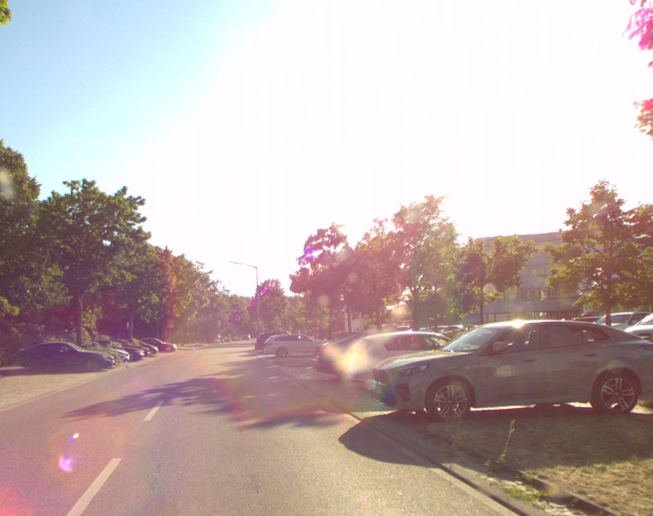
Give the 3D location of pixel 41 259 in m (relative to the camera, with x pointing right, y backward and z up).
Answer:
(-16.88, -29.72, 0.04)

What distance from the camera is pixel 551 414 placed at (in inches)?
384

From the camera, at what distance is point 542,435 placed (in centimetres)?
748

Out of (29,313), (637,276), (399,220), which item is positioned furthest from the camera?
(29,313)

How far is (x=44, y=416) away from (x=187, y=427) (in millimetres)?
3717

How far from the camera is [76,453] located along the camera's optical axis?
20.9ft

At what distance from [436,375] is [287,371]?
12880 mm

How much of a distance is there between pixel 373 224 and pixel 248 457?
2471 centimetres

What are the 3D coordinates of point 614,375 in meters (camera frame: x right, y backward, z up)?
(4.43, -9.52, -1.91)

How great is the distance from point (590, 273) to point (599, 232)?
1.57 metres

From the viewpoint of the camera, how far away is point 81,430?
802cm

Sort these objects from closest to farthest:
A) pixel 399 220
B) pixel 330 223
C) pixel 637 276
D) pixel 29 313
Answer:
pixel 637 276, pixel 330 223, pixel 399 220, pixel 29 313

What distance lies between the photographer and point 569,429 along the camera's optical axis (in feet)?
25.5

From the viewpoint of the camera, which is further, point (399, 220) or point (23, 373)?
point (399, 220)

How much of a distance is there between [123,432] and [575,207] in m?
21.6

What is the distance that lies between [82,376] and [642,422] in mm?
20290

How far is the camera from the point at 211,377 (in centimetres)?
1912

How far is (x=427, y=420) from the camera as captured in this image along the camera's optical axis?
9164 millimetres

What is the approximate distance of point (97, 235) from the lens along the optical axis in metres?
24.7

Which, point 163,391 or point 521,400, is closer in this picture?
point 521,400

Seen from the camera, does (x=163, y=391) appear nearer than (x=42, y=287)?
Yes

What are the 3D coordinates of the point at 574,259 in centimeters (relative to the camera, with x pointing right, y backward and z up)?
(909, -2315, -24)

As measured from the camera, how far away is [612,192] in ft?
76.7
